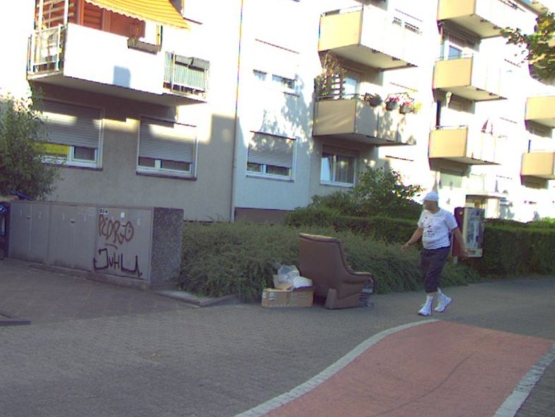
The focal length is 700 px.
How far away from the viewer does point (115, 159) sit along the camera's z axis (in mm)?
17377

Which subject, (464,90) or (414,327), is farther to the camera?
(464,90)

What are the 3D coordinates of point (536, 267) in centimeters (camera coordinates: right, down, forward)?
(618, 143, 1940)

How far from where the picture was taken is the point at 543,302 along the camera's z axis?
1316 cm

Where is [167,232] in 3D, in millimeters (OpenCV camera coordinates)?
(-1604, 334, 10239)

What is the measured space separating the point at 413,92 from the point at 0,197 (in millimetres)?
20894

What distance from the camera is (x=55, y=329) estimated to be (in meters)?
6.74

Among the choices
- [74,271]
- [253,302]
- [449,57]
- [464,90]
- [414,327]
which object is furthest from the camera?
[464,90]

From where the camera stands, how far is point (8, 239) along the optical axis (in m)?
12.4

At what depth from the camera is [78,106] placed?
16.5 m

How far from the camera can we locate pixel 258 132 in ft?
72.6

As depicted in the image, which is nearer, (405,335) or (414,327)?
(405,335)

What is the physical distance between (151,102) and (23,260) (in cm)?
751

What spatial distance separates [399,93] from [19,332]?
881 inches

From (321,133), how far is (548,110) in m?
18.5

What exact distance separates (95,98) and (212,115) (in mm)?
4303

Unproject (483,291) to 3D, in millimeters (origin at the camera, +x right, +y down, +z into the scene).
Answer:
(3628, 1459, 14031)

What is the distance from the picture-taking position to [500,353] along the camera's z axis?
787cm

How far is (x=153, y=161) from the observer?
1899 centimetres

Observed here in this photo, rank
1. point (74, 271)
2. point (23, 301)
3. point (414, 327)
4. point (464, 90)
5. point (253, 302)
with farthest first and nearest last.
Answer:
point (464, 90), point (74, 271), point (253, 302), point (414, 327), point (23, 301)

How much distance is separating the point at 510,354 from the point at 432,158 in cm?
2397

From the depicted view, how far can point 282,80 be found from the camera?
23.6 meters

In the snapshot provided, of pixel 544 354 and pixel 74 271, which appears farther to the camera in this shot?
pixel 74 271
